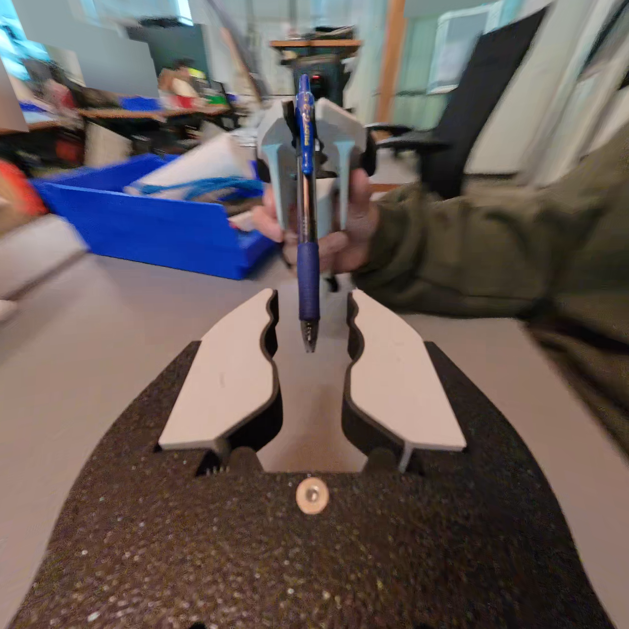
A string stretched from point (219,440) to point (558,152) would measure 417.7 cm.
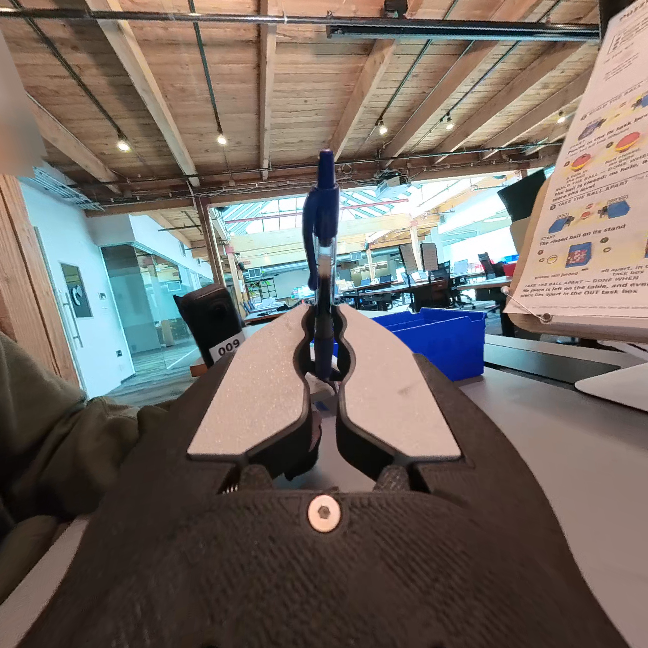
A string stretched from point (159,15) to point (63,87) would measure 177.3 cm.
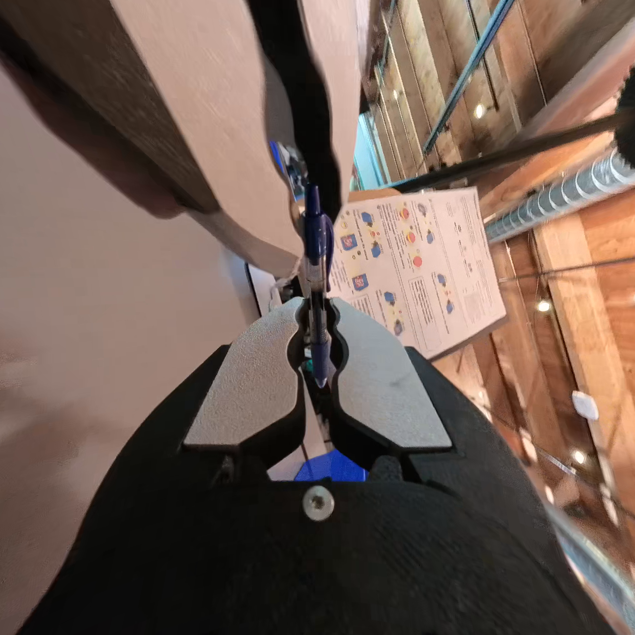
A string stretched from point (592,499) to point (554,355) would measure 210.3 cm.
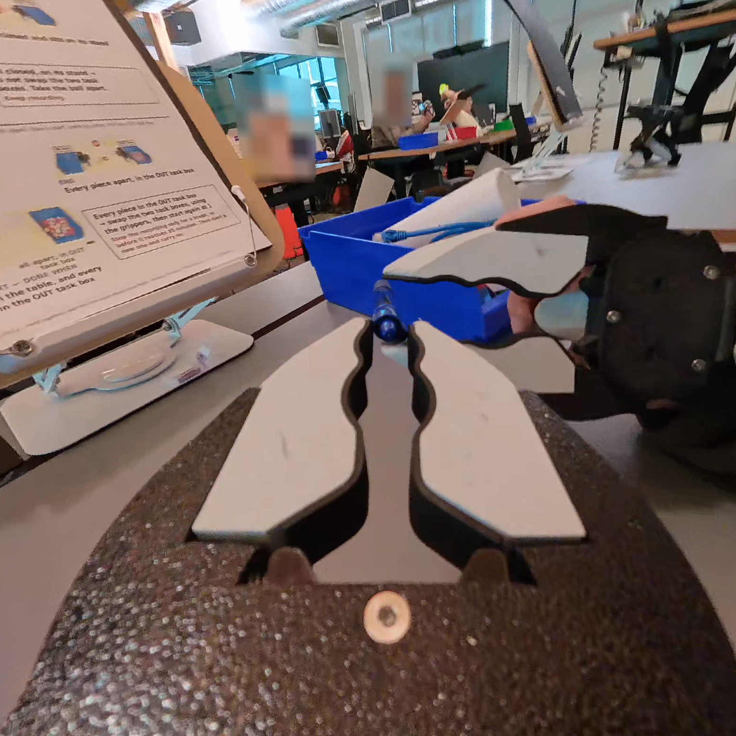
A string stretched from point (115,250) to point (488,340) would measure 32.4 cm.
